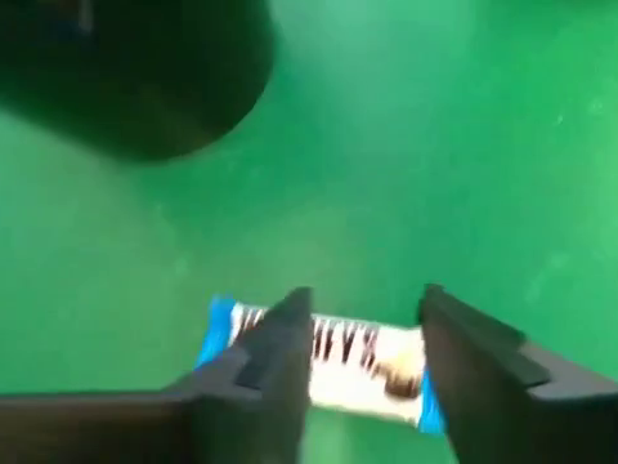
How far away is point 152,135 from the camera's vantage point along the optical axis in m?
0.161

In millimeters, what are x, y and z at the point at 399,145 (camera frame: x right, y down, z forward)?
(38, -36, 172)

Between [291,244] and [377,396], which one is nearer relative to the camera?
[377,396]

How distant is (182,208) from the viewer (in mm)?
181

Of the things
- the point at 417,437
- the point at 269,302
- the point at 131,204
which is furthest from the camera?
the point at 131,204

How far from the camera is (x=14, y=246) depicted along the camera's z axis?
0.191 metres

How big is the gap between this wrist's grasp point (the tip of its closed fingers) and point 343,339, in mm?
51

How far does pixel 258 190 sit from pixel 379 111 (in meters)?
0.062

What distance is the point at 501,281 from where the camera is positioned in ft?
0.500

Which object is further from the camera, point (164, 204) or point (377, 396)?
point (164, 204)

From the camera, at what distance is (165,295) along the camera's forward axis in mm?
173

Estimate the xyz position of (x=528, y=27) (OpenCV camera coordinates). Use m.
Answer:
(0.096, -0.089, 0.175)

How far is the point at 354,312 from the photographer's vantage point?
159 mm

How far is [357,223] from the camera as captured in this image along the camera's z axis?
0.167 meters

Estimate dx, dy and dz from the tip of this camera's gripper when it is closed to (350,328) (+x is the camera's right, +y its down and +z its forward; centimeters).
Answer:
(-0.1, 1.8, 4.8)

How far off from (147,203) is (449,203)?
128 millimetres

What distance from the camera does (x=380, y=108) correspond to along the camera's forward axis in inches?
6.99

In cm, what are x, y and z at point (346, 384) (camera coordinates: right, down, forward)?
(1.4, 5.5, 15.0)

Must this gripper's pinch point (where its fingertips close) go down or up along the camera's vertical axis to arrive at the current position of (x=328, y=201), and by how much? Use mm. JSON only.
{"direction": "up", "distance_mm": 31}

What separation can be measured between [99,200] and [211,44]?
93 millimetres

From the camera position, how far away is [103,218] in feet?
0.612

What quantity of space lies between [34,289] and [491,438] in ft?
0.618

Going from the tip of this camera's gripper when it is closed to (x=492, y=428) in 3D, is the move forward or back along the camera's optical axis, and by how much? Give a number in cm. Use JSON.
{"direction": "back", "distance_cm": 4.2}

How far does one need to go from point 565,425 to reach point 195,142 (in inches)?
6.43

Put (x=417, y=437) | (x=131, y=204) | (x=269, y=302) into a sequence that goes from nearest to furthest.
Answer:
(x=417, y=437), (x=269, y=302), (x=131, y=204)

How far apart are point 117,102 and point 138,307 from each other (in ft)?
0.271
